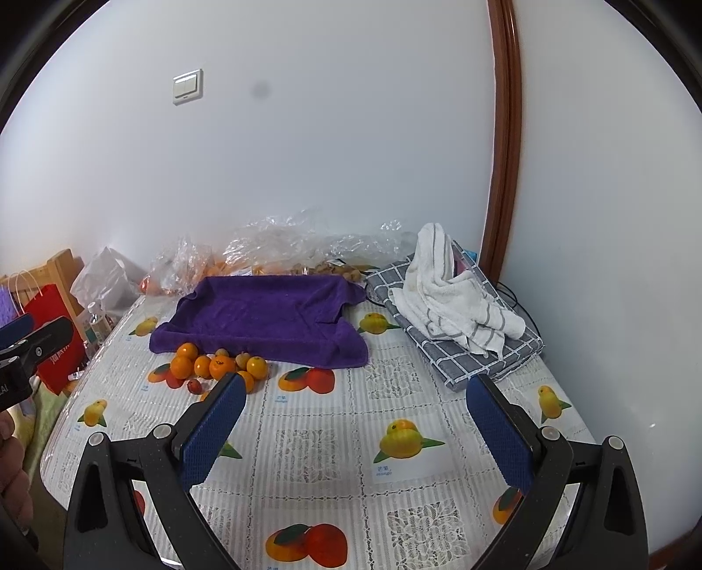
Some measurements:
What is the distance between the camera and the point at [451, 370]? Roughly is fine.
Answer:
around 36 centimetres
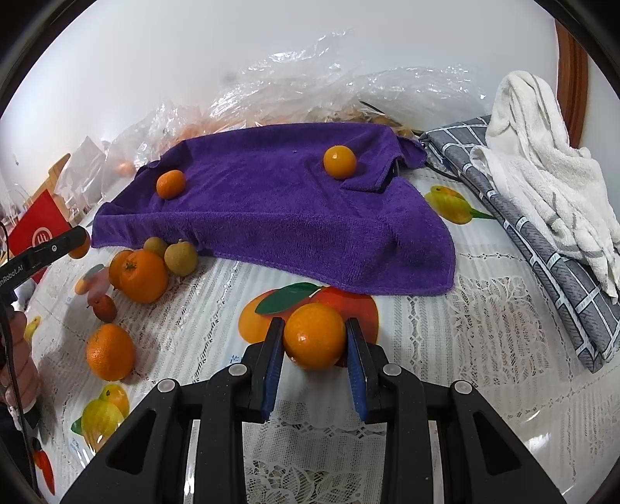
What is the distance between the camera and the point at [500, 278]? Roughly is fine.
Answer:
around 14 centimetres
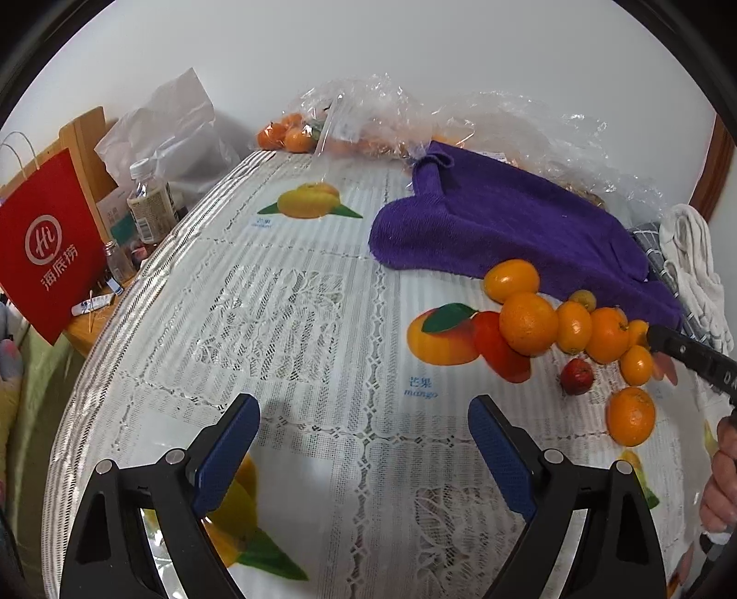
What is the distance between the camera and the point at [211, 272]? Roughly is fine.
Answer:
around 17 centimetres
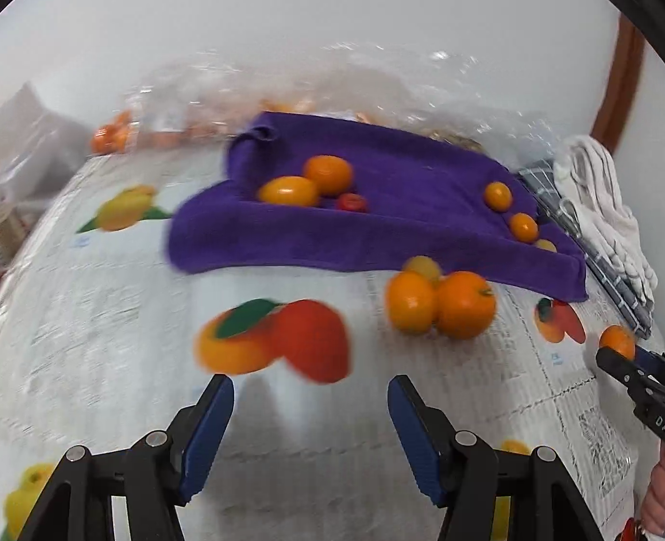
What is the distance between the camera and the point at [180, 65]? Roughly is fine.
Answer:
around 26 centimetres
